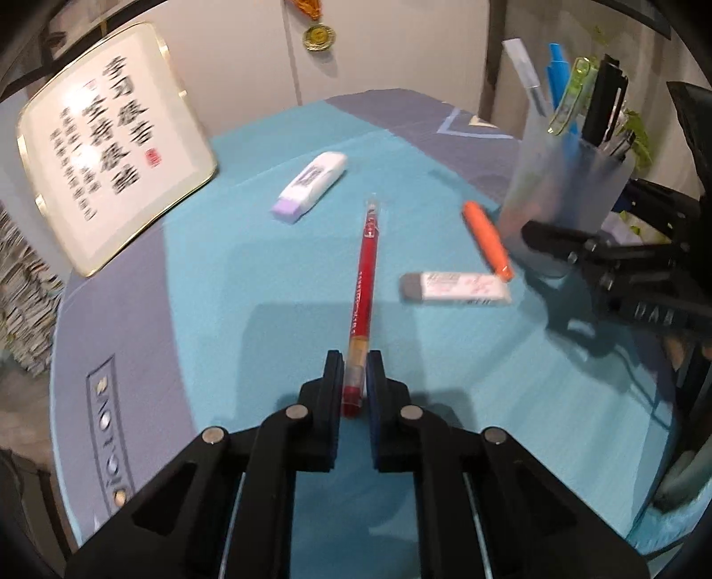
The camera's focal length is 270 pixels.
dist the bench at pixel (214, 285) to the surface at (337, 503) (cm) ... 14.5
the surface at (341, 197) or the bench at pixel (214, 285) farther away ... surface at (341, 197)
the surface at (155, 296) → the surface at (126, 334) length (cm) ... 3.7
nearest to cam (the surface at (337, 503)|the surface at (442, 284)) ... surface at (337, 503)
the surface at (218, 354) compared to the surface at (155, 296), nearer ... surface at (218, 354)
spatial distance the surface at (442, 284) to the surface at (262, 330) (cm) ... 10.0
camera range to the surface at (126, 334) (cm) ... 14.2
